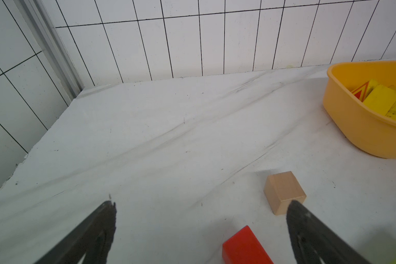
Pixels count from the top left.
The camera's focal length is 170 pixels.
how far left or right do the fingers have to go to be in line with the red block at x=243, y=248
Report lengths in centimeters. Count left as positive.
-4.0
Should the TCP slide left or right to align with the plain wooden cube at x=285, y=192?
right
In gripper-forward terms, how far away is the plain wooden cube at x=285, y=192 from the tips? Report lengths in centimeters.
6.2
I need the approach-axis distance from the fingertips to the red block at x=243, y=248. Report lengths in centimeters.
1.9
